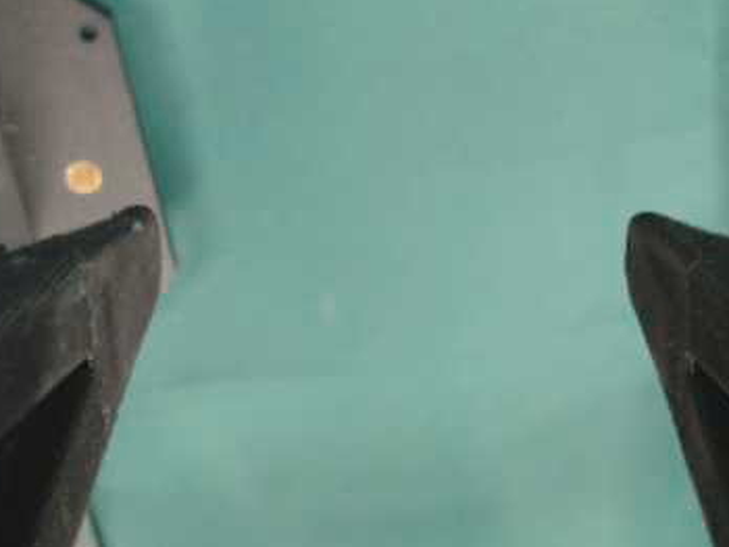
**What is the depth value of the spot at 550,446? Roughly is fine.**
0.48 meters.

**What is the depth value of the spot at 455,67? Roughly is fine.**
0.41 meters.

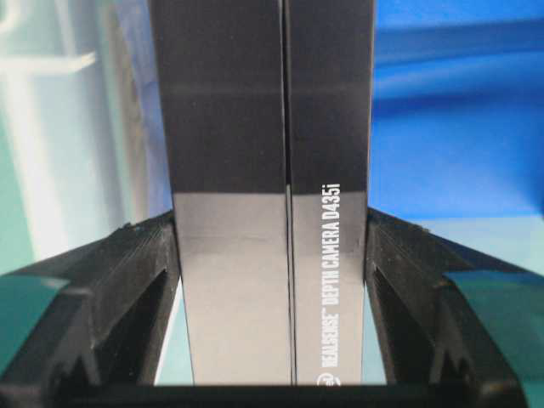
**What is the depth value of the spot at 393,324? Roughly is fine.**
0.13 meters.

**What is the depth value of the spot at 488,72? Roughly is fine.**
0.27 meters.

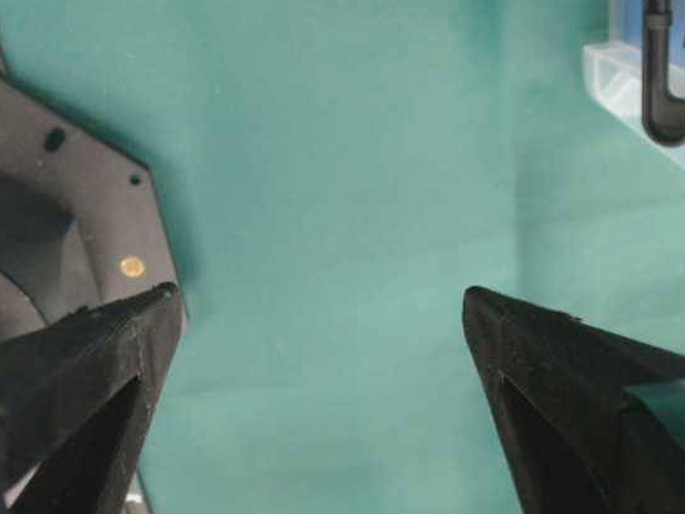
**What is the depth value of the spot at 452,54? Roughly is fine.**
0.38 meters.

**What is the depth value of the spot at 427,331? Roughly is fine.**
0.45 meters.

